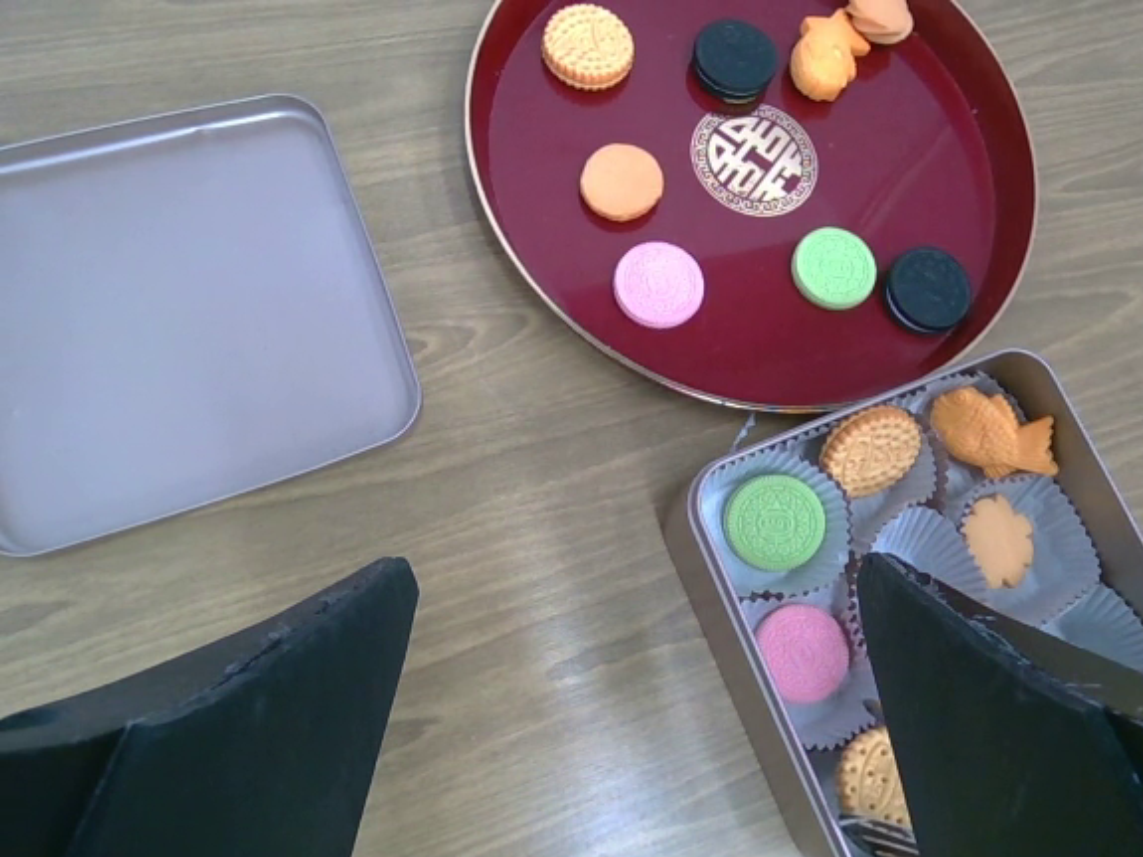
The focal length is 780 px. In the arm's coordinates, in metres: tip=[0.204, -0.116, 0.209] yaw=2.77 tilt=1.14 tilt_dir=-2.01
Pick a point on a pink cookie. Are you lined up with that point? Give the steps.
Pink cookie: at (660, 287)
Going straight down, the gripper lands at: (573, 639)
Error right in the picture: about 0.039 m
Error up in the picture: about 0.168 m
Picture right, in the arm's axes = (cos(yaw), sin(yaw)) = (cos(2.77), sin(2.77)) = (-0.932, 0.363)
Picture up, in the arm's axes = (-sin(yaw), cos(yaw)) = (-0.363, -0.932)
Move = error right * picture right + error up * picture up = 0.039 * (-0.932, 0.363) + 0.168 * (-0.363, -0.932) = (-0.097, -0.142) m
Target = tip + move = (0.204, -0.116) + (-0.097, -0.142) = (0.107, -0.258) m
Length of the move = sqrt((-0.097)^2 + (-0.142)^2) = 0.172 m
Lined up (within 0.02 m)? 0.172 >= 0.02, so no
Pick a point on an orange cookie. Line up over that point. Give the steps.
Orange cookie: at (589, 50)
Going straight down, the gripper lands at: (573, 639)
Error right in the picture: about 0.001 m
Error up in the picture: about 0.295 m
Picture right, in the arm's axes = (cos(yaw), sin(yaw)) = (cos(2.77), sin(2.77)) = (-0.932, 0.363)
Picture up, in the arm's axes = (-sin(yaw), cos(yaw)) = (-0.363, -0.932)
Move = error right * picture right + error up * picture up = 0.001 * (-0.932, 0.363) + 0.295 * (-0.363, -0.932) = (-0.108, -0.275) m
Target = tip + move = (0.204, -0.116) + (-0.108, -0.275) = (0.096, -0.391) m
Length of the move = sqrt((-0.108)^2 + (-0.275)^2) = 0.295 m
Lined up before the move (within 0.02 m)? 0.295 >= 0.02, so no
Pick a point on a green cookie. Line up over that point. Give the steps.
Green cookie: at (776, 515)
Going straight down, the gripper lands at: (573, 639)
Error right in the picture: about 0.089 m
Error up in the picture: about 0.054 m
Picture right, in the arm's axes = (cos(yaw), sin(yaw)) = (cos(2.77), sin(2.77)) = (-0.932, 0.363)
Picture up, in the arm's axes = (-sin(yaw), cos(yaw)) = (-0.363, -0.932)
Move = error right * picture right + error up * picture up = 0.089 * (-0.932, 0.363) + 0.054 * (-0.363, -0.932) = (-0.103, -0.018) m
Target = tip + move = (0.204, -0.116) + (-0.103, -0.018) = (0.101, -0.134) m
Length of the move = sqrt((-0.103)^2 + (-0.018)^2) = 0.105 m
Lined up before the move (within 0.02 m)? 0.105 >= 0.02, so no
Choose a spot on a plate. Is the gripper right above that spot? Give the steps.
Plate: at (921, 158)
Going straight down, the gripper lands at: (573, 639)
Error right in the picture: about 0.188 m
Error up in the picture: about 0.263 m
Picture right, in the arm's axes = (cos(yaw), sin(yaw)) = (cos(2.77), sin(2.77)) = (-0.932, 0.363)
Picture up, in the arm's axes = (-sin(yaw), cos(yaw)) = (-0.363, -0.932)
Move = error right * picture right + error up * picture up = 0.188 * (-0.932, 0.363) + 0.263 * (-0.363, -0.932) = (-0.271, -0.177) m
Target = tip + move = (0.204, -0.116) + (-0.271, -0.177) = (-0.067, -0.293) m
Length of the move = sqrt((-0.271)^2 + (-0.177)^2) = 0.324 m
Lined up (within 0.02 m)? 0.324 >= 0.02, so no
